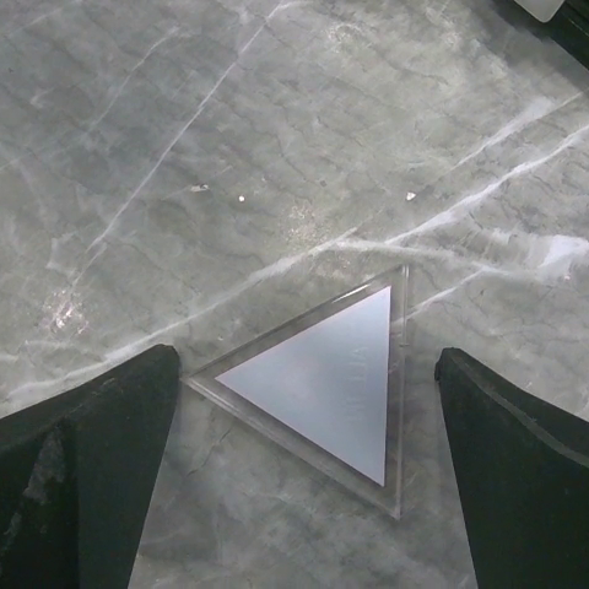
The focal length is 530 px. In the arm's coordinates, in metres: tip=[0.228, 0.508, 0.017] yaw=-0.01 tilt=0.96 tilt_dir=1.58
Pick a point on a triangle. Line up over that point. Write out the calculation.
Triangle: pixel (314, 381)
Where the gripper would land: (307, 358)
Error right in the picture ~ 0.003 m
Error up in the picture ~ -0.007 m
Picture right, in the arm's axes = (cos(yaw), sin(yaw)) = (cos(-0.01), sin(-0.01)) = (1.000, -0.010)
Picture up, in the arm's axes = (-sin(yaw), cos(yaw)) = (0.010, 1.000)
Move = error right * picture right + error up * picture up = 0.003 * (1.000, -0.010) + (-0.007) * (0.010, 1.000) = (0.003, -0.007) m
Goal = tip + move = (0.228, 0.508) + (0.003, -0.007) = (0.231, 0.501) m
Distance to move = sqrt(0.003**2 + (-0.007)**2) = 0.008 m
Lined up to begin with (within 0.02 m)? 0.008 < 0.02, so yes
